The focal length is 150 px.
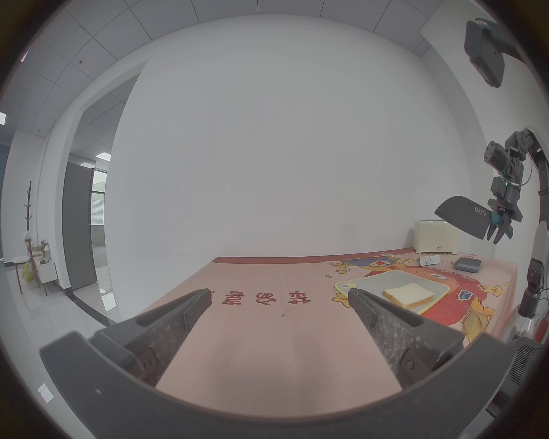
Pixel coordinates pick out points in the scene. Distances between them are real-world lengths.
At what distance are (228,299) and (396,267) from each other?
536 mm

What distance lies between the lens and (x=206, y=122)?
63.5 cm

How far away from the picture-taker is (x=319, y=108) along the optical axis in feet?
2.160

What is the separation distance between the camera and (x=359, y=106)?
0.662 meters

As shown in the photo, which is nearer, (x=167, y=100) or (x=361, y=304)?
(x=361, y=304)

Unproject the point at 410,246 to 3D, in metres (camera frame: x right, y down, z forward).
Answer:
(0.767, 0.152, 0.657)

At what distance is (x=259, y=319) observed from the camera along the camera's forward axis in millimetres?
230

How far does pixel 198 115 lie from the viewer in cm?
62.9

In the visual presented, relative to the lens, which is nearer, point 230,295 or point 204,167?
point 230,295

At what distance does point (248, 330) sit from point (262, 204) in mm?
512

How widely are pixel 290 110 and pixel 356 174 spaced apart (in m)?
0.463

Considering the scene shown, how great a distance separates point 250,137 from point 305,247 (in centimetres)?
57.8

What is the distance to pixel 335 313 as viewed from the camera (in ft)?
0.773

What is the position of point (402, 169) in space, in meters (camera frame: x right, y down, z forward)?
(0.726, -0.285, 0.665)

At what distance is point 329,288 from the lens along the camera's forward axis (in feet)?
1.105

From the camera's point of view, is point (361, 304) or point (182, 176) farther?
point (182, 176)

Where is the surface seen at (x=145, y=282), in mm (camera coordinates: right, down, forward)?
(-723, 354, 635)

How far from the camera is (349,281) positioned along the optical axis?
0.360m

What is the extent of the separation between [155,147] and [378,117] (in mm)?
1275

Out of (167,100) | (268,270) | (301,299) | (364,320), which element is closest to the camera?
(364,320)

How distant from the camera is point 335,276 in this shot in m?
0.409

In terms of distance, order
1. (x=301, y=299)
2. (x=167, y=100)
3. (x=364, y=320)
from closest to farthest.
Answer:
(x=364, y=320) < (x=301, y=299) < (x=167, y=100)

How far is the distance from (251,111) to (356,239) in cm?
81.2
